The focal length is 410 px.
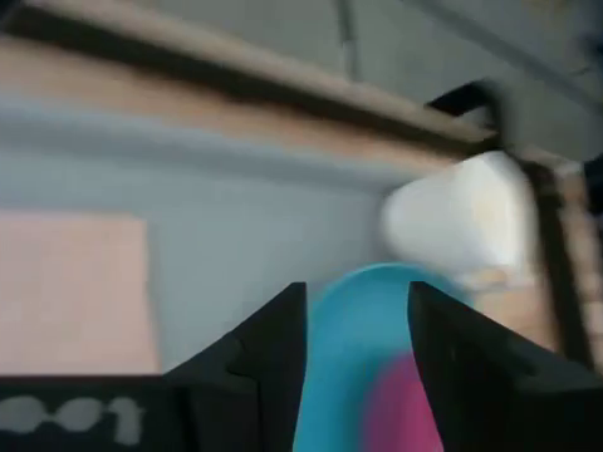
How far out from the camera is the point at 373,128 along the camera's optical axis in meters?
0.402

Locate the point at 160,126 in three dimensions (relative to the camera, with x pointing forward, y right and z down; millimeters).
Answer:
(274, -93, -66)

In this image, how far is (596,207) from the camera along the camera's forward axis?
165.9 cm

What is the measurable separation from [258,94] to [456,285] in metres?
0.235

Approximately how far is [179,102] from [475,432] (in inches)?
11.34

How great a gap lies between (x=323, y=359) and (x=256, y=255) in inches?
3.43

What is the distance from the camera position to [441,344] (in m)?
0.081

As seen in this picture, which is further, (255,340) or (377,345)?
(377,345)

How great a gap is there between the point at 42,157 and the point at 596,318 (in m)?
0.658

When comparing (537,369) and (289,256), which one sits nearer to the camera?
(537,369)

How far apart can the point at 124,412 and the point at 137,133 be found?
0.260 metres

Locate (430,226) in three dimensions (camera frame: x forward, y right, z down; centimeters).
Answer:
(31.0, 10.0, 0.0)

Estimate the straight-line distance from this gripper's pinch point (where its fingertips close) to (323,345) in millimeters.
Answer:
185

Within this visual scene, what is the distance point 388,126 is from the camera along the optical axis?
407 mm

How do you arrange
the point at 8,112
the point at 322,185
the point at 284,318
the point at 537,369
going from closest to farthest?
the point at 537,369 < the point at 284,318 < the point at 8,112 < the point at 322,185

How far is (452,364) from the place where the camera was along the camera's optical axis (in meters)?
0.077

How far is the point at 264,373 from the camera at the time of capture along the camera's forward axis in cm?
6.1

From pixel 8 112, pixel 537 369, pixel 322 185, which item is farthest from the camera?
pixel 322 185

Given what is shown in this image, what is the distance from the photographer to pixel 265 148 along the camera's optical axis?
11.50 inches

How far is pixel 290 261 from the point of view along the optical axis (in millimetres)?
307

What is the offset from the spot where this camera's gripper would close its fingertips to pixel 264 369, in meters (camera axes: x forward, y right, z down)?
(-0.047, -0.022, 0.002)

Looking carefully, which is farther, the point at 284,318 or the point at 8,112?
the point at 8,112

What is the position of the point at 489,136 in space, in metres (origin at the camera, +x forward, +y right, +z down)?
(0.461, 0.219, -0.105)

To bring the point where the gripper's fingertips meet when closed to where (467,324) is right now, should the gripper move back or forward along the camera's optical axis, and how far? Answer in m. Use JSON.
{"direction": "back", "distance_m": 0.032}

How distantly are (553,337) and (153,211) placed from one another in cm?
49.7

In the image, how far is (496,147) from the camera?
45.8 centimetres

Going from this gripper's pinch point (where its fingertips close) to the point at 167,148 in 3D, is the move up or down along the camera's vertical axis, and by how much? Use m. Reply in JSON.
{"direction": "up", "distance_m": 0.071}
